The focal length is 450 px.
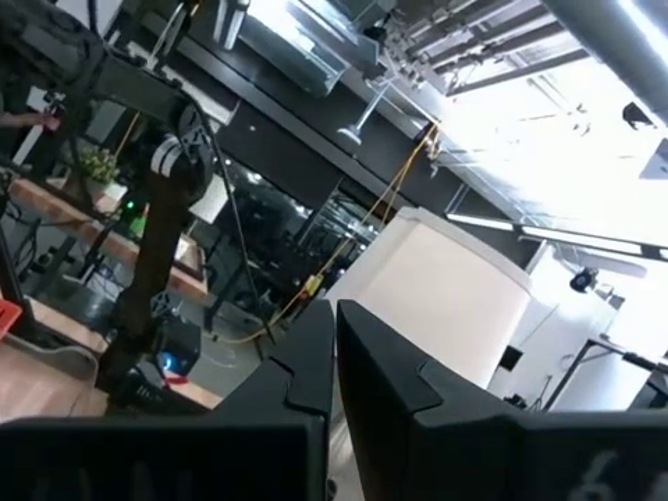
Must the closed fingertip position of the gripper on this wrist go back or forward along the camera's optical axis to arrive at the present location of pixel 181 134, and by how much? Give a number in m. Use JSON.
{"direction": "forward", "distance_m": 0.379}

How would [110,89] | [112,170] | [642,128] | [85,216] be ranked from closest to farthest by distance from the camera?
1. [110,89]
2. [85,216]
3. [112,170]
4. [642,128]

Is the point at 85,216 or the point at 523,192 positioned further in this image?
the point at 523,192

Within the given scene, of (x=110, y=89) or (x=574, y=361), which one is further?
(x=574, y=361)

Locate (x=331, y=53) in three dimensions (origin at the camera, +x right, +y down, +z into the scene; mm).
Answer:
(-27, -1928, 4446)

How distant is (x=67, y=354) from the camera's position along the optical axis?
705mm

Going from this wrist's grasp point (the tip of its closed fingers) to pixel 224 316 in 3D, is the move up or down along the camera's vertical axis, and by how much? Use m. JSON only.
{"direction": "down", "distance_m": 0.698}

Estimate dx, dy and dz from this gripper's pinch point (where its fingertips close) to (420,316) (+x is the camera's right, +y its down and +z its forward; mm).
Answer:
(100, 60, 442)

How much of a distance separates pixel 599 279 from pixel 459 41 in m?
3.198

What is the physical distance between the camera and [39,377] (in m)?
0.607

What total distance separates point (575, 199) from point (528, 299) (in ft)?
15.238

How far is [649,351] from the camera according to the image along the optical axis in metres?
4.621

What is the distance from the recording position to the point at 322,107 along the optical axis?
510.6 cm

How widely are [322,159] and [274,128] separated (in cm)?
62.6

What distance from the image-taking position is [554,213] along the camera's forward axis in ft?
16.448

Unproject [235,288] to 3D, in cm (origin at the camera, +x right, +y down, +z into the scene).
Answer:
(-107.0, 41.4, 488.0)

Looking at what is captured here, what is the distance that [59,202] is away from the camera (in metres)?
1.720

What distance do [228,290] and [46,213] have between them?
128.36 inches

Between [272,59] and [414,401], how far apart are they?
17.231ft

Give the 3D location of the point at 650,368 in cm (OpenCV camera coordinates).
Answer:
(297.4, 110.8, 447.1)

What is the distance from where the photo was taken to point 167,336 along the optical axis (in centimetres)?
70.8

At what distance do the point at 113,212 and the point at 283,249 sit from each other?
3.189 meters

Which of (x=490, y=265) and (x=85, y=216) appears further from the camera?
(x=85, y=216)

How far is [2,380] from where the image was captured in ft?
1.807

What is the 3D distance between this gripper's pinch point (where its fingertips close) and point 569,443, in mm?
74

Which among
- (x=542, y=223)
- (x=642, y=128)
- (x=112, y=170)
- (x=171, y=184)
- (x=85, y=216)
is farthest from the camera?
(x=542, y=223)

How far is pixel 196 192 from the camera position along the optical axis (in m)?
0.548
